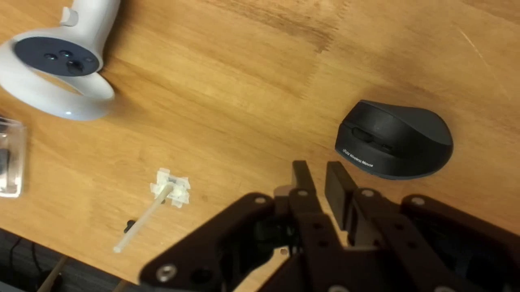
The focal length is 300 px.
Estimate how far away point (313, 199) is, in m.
0.12
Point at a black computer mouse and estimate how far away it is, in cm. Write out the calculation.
Pixel: (400, 142)
Edges: (389, 178), (400, 105)
Size in the image = √((400 − 389)² + (178 − 105)²) = 74 px
Physical size ≈ 6.6 cm
Depth = focal length × physical size / size in the image = 300 × 6.6 / 74 = 26.8 cm
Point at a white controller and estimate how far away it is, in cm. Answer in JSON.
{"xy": [87, 40], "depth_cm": 27.2}
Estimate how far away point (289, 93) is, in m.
0.29
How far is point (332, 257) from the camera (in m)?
0.08
